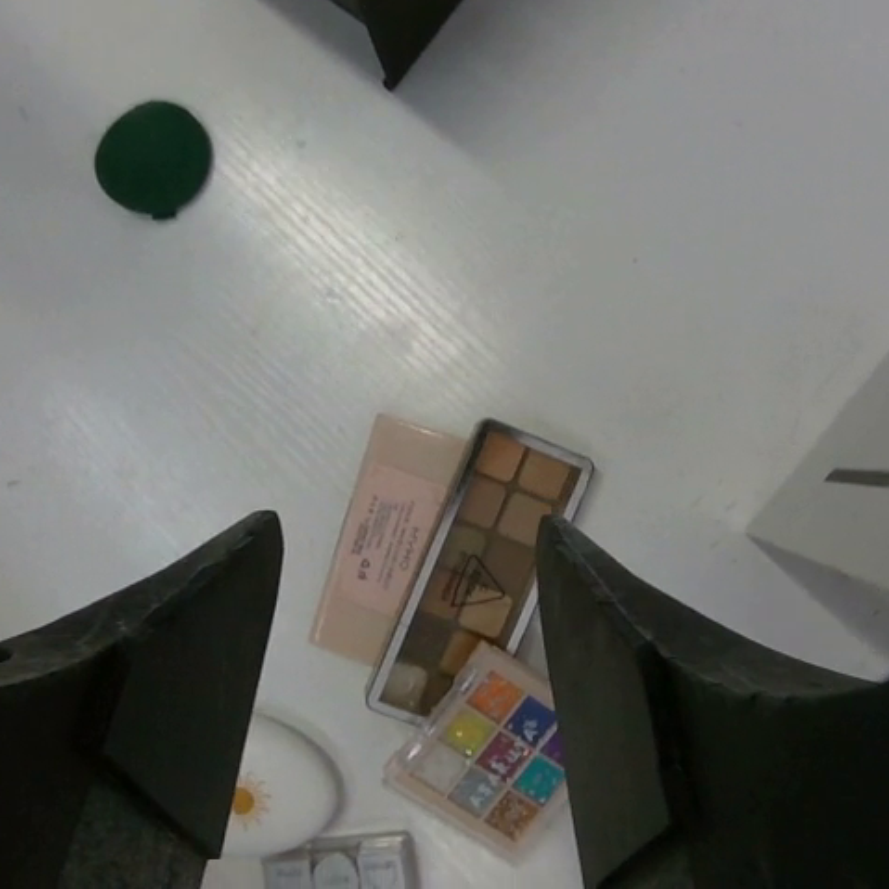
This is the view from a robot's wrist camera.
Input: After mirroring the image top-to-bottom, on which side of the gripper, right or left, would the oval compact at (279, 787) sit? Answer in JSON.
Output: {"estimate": "left"}
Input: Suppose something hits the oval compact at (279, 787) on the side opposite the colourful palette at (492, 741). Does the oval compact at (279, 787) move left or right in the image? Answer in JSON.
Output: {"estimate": "right"}
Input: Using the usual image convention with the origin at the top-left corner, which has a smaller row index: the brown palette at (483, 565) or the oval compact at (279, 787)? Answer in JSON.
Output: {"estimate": "the brown palette"}
